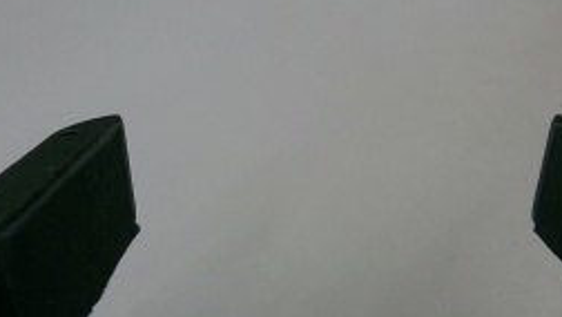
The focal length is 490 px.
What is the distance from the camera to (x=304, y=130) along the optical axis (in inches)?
9.82

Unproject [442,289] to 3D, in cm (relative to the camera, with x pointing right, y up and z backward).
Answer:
(6.1, -4.9, -18.0)

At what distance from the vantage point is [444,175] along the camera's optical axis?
0.220 metres

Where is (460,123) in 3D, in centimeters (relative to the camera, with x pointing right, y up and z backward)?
(9.1, 1.8, -24.2)

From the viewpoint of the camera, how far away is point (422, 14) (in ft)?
1.049

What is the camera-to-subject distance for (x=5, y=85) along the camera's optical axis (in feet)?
0.992

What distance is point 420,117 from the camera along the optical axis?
249 mm

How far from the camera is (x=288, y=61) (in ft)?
0.966

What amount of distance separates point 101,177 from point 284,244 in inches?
4.92

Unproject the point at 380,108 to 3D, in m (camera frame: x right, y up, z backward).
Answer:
(0.053, 0.027, -0.257)

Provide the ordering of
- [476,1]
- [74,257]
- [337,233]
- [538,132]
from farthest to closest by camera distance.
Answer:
[476,1] > [538,132] > [337,233] > [74,257]

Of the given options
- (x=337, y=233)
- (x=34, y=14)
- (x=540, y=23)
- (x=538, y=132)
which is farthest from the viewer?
(x=34, y=14)

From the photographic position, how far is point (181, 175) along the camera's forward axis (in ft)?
0.771

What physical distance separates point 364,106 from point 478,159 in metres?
0.066

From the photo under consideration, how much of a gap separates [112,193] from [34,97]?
0.236m

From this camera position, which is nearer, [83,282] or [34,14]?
[83,282]

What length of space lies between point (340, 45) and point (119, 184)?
0.233 metres

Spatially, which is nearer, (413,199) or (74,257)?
(74,257)

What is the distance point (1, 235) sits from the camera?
0.064 metres

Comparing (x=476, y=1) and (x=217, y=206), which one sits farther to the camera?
(x=476, y=1)

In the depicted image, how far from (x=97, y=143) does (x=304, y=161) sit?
155mm

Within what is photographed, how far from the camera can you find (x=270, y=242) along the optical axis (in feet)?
0.666
